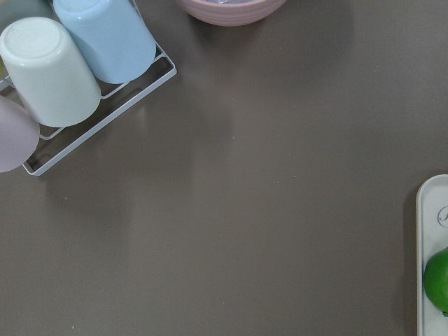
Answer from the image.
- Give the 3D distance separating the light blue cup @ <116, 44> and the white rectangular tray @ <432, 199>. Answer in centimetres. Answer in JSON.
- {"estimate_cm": 39.4}
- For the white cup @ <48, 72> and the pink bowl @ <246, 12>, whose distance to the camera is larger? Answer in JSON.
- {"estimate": "pink bowl"}
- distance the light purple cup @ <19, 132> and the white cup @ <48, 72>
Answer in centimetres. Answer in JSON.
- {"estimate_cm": 7.3}
